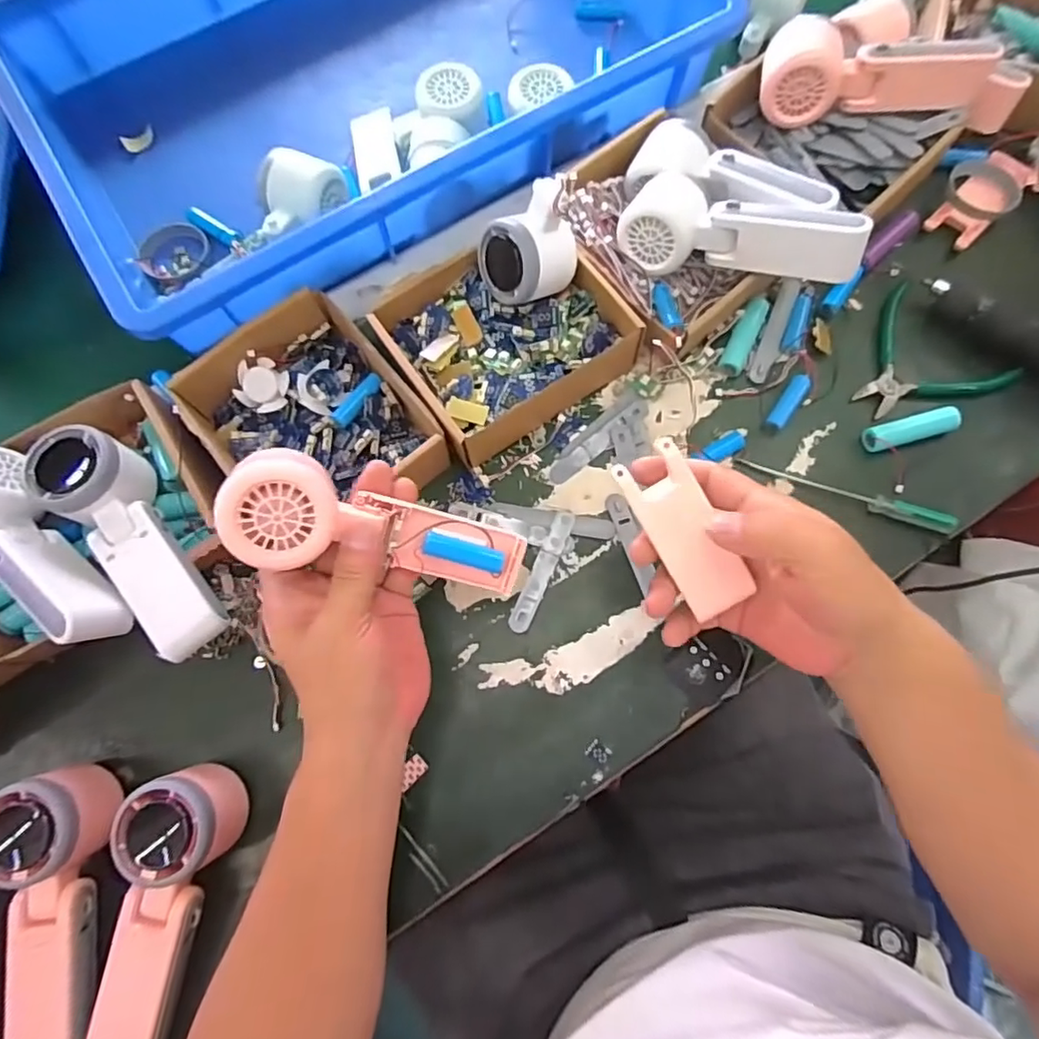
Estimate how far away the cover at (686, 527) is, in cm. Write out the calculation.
Edges: (655, 442), (746, 600)
True span parallel to the image plane ~ 10.3 cm
Apparent span = sqrt((746 - 655)**2 + (600 - 442)**2) = 182 px
Focal length ~ 580 px
Distance from the camera = focal length * true span / apparent span = 580 * 10.3 / 182 = 32.8 cm
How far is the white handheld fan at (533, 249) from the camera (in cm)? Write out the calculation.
Edges: (537, 178), (536, 300)
True span parallel to the image plane ~ 8.9 cm
Apparent span = sqrt((537 - 536)**2 + (300 - 178)**2) = 122 px
Distance from the camera = focal length * true span / apparent span = 580 * 8.9 / 122 = 42.3 cm
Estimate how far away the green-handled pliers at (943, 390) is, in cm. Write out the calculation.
Edges: (890, 291), (1011, 384)
True span parallel to the image plane ~ 12.1 cm
Apparent span = sqrt((1011 - 890)**2 + (384 - 291)**2) = 153 px
Distance from the camera = focal length * true span / apparent span = 580 * 12.1 / 153 = 45.9 cm
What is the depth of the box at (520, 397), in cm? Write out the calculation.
Edges: (416, 396), (602, 277)
True span parallel to the image plane ~ 17.2 cm
Apparent span = sqrt((602 - 416)**2 + (396 - 277)**2) = 221 px
Distance from the camera = focal length * true span / apparent span = 580 * 17.2 / 221 = 45.1 cm
